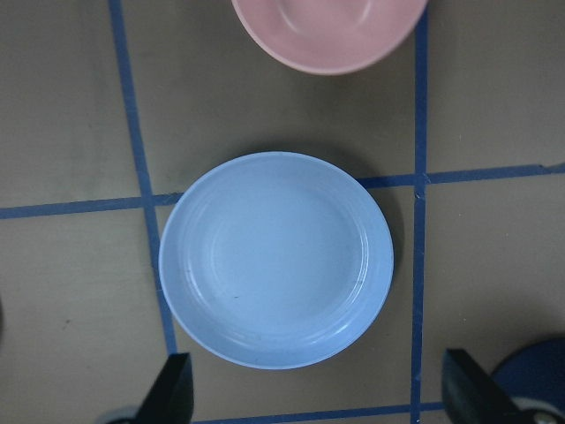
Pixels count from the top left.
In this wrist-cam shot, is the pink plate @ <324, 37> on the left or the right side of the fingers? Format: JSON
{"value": "right"}

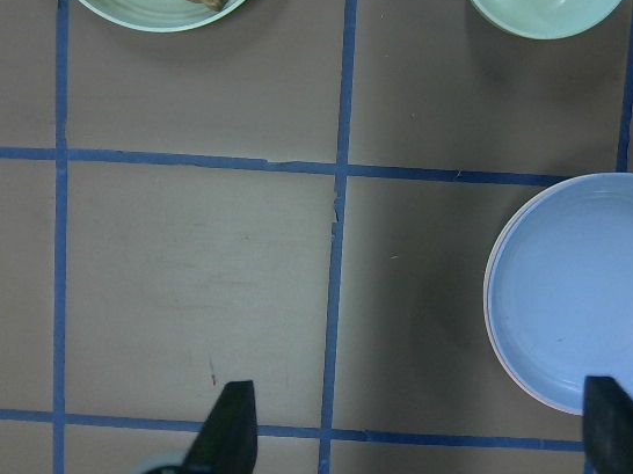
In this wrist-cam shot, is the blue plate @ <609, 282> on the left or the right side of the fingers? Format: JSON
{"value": "right"}

